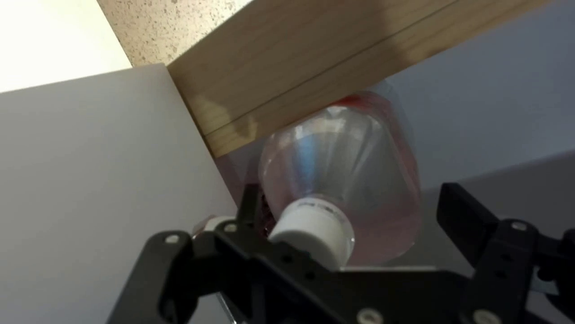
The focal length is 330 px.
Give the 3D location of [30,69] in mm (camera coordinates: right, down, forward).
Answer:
(-368, -132, 469)

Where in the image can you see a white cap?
(318, 227)

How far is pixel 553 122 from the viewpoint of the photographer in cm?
36.2

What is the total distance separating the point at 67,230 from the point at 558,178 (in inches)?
18.46

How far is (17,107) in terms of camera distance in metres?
0.140

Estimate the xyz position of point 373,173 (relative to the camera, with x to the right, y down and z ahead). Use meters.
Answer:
(0.043, 0.005, 0.169)

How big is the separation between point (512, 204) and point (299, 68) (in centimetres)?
37.5

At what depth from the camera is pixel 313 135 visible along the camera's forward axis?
0.173 m

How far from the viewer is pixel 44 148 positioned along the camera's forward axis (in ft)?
0.466

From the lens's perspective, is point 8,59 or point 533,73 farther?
point 8,59

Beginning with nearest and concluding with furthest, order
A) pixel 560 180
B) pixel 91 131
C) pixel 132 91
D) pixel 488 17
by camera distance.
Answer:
pixel 488 17, pixel 91 131, pixel 132 91, pixel 560 180

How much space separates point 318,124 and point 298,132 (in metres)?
0.012

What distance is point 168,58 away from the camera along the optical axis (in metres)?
0.531

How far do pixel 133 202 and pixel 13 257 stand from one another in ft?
0.165

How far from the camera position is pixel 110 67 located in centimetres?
55.4

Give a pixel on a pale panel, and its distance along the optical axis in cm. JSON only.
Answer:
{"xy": [103, 171], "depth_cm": 15.7}

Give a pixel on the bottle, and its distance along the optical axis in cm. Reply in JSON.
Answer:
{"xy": [341, 166], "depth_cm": 16.6}

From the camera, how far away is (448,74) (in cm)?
38.2

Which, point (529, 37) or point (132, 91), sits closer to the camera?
point (132, 91)

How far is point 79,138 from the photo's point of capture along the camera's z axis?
0.154m

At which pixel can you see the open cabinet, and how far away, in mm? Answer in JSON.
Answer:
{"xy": [485, 99], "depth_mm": 378}
